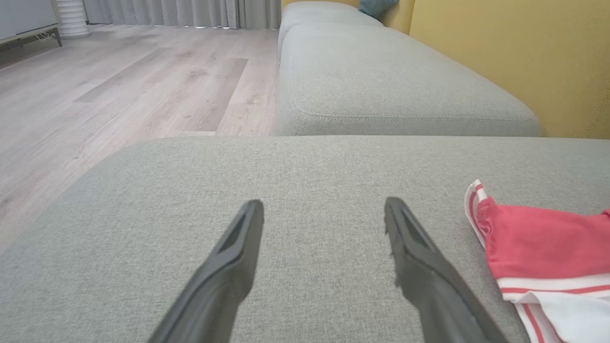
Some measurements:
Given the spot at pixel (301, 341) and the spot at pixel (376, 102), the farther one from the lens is the spot at pixel (376, 102).
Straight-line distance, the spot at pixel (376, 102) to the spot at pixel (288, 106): 18.1 centimeters.
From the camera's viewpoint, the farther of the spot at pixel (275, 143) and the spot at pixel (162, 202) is the spot at pixel (275, 143).
